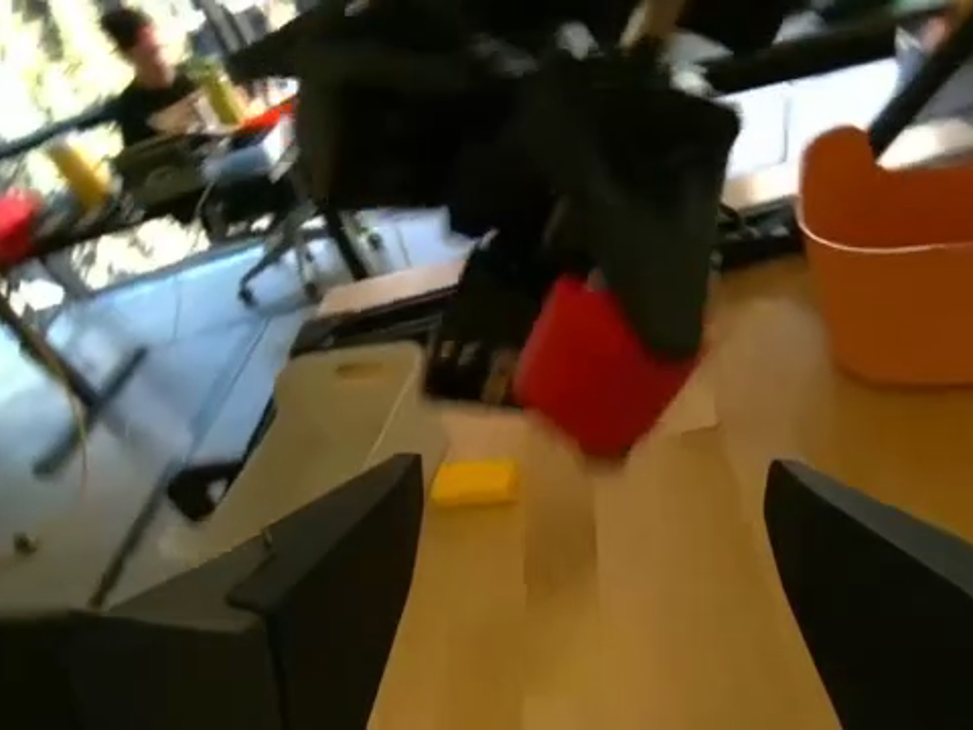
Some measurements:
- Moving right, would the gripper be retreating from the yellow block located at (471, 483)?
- yep
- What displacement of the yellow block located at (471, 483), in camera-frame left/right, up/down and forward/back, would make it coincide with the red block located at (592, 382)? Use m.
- right 0.057 m, then up 0.080 m, then back 0.326 m
